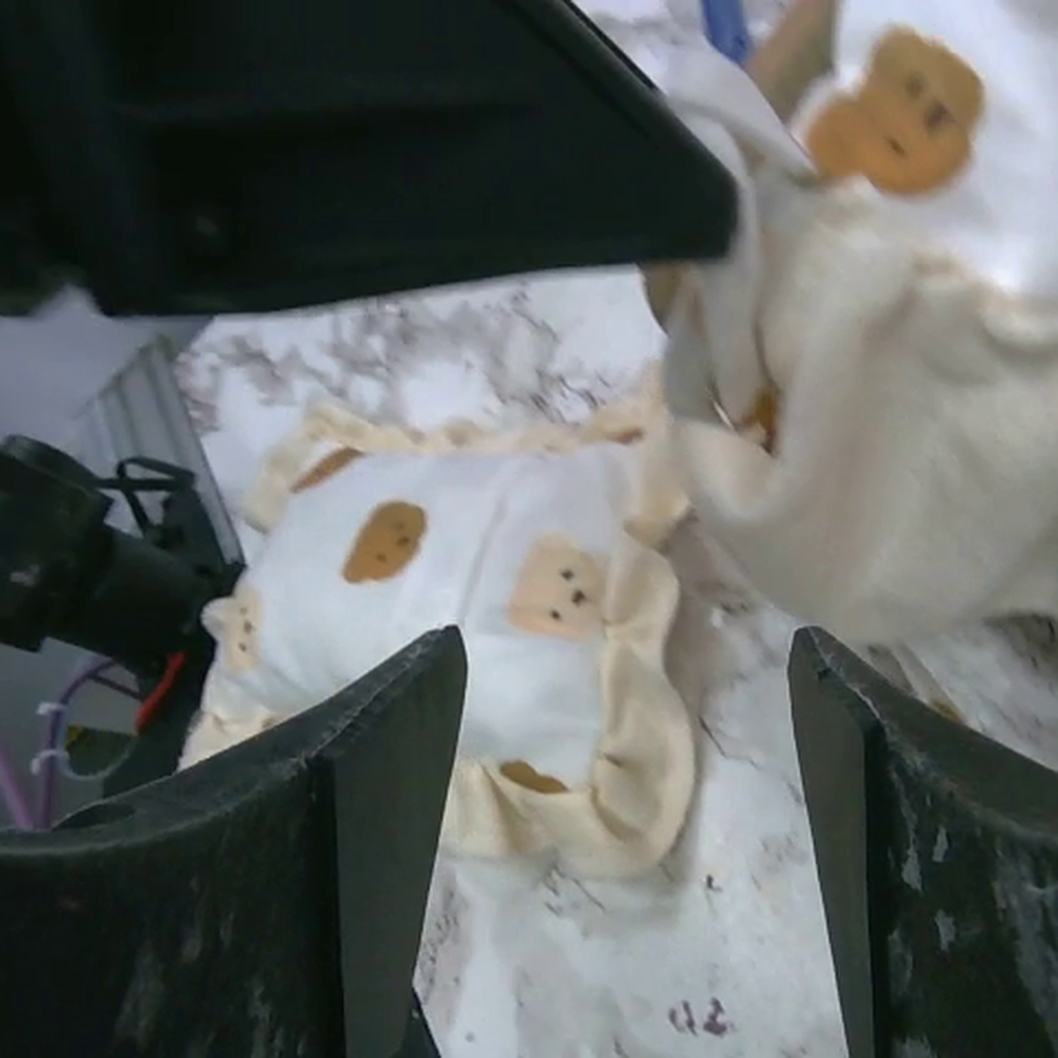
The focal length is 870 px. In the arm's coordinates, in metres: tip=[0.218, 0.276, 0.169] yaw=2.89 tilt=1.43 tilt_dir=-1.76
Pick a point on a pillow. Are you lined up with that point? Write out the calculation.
Pillow: at (514, 538)
Where the gripper would land, going straight down: (865, 825)
Error right in the image ≈ -0.097 m
Error up in the image ≈ 0.099 m
Image right, in the arm's axes = (cos(yaw), sin(yaw)) = (cos(2.89), sin(2.89)) = (-0.969, 0.249)
Image up, in the arm's axes = (-sin(yaw), cos(yaw)) = (-0.249, -0.969)
Move = error right * image right + error up * image up = -0.097 * (-0.969, 0.249) + 0.099 * (-0.249, -0.969) = (0.069, -0.120) m
Goal = tip + move = (0.218, 0.276) + (0.069, -0.120) = (0.287, 0.156) m
Length of the move = sqrt(0.069^2 + (-0.120)^2) = 0.138 m
Lined up (within 0.02 m)? 0.138 >= 0.02, so no
